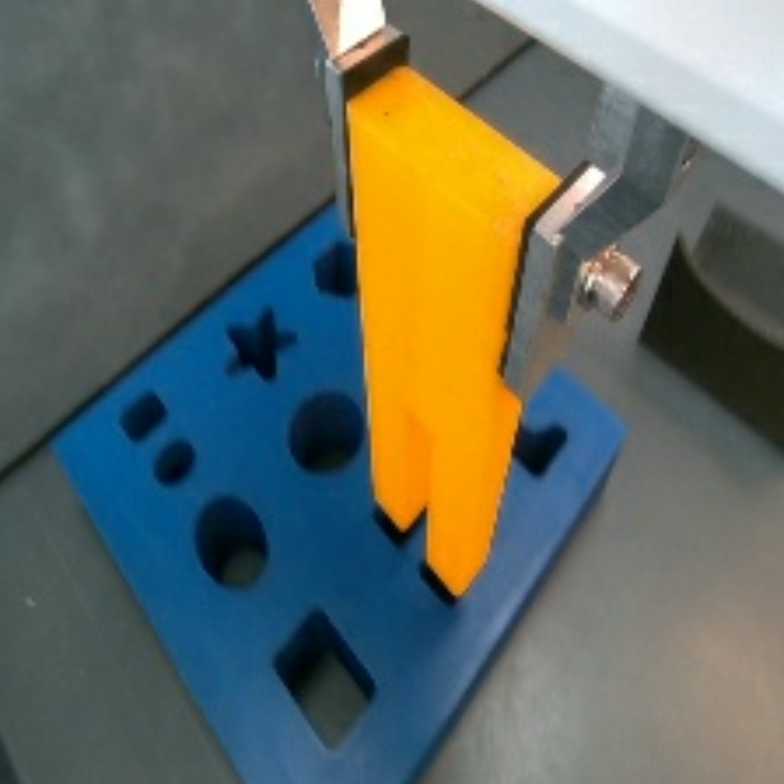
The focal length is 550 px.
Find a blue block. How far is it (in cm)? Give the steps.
Position in the image: (239, 446)
Edges: (112, 385), (493, 653)
Apparent size = √((493 − 112)² + (653 − 385)²) = 466 px
Physical size ≈ 24.1 cm
Depth = focal length × physical size / apparent size = 550 × 24.1 / 466 = 28.4 cm
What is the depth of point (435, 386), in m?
0.163
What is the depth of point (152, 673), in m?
0.292
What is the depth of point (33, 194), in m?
0.351
